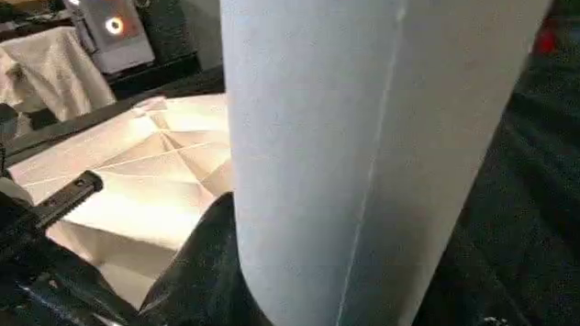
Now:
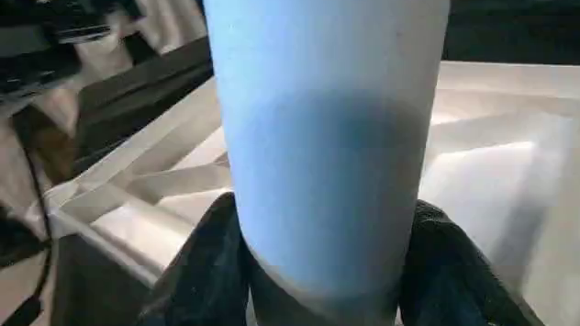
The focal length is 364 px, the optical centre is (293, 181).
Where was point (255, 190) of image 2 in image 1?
moved
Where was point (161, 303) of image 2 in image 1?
on the gripper
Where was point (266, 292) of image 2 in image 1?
on the gripper
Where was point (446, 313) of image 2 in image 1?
on the gripper
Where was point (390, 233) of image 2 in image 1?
on the gripper
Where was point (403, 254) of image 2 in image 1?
on the gripper
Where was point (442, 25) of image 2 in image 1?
on the gripper
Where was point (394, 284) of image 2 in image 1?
on the gripper
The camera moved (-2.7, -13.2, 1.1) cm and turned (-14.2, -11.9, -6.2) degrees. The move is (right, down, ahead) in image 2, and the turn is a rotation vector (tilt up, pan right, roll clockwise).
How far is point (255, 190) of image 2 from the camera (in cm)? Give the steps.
In image 1: it moved, so can't triangulate
Depth by eye: about 7.0 cm
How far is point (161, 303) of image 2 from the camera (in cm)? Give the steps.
In image 1: it moves with the camera, so can't triangulate
Depth by eye: about 6.1 cm
